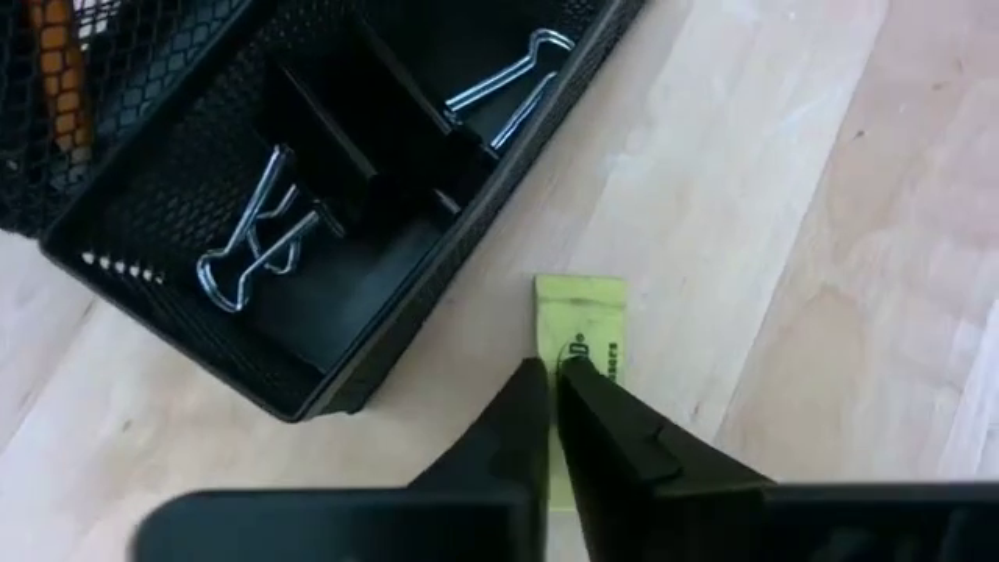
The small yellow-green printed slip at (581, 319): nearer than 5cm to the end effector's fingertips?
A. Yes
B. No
A.
